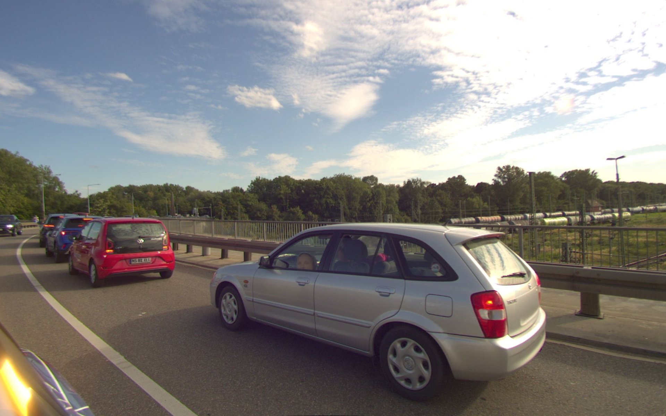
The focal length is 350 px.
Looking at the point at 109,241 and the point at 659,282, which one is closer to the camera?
the point at 659,282

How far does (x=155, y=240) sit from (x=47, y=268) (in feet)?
16.5

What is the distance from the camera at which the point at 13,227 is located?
89.1 ft

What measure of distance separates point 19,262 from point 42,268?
8.13 ft

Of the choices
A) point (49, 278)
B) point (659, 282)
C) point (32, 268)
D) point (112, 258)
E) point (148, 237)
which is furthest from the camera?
point (32, 268)

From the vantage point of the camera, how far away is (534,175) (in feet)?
177

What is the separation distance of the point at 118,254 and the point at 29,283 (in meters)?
2.58

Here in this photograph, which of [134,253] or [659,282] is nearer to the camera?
[659,282]

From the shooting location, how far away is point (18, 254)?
14.5 meters

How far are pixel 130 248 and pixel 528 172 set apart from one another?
58.7 m

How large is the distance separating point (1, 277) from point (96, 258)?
3.95 m

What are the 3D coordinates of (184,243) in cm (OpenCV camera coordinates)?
(-500, 126, 1210)

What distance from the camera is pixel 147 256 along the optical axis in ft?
24.8

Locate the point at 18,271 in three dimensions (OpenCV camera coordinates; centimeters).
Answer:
(-856, 176, 959)

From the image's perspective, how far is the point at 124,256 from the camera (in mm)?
7270

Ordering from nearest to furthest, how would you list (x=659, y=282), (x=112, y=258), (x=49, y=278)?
(x=659, y=282), (x=112, y=258), (x=49, y=278)

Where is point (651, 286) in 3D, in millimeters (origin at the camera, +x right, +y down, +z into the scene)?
(3758, 899, 4012)

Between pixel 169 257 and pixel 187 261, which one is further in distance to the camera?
pixel 187 261

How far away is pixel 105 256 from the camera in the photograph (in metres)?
7.13

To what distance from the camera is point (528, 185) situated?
54376 mm

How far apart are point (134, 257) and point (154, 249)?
44 cm

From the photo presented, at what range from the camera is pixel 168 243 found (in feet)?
26.6

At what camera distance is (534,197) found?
54326mm
